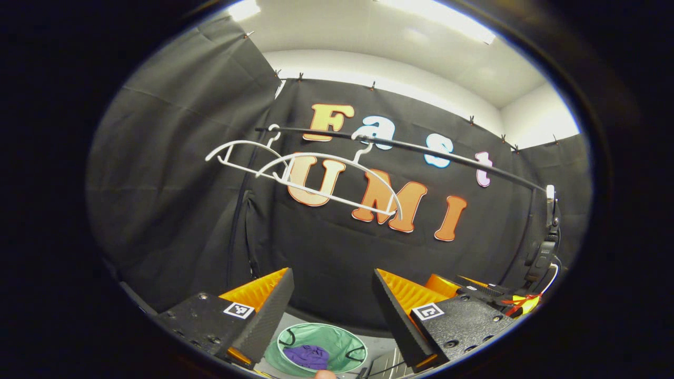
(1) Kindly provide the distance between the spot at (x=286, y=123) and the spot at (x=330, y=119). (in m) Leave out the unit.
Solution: 0.293
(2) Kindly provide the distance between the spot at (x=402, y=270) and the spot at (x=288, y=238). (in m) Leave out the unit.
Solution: 0.683
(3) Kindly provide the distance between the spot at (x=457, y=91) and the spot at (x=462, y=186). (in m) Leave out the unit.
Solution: 1.152
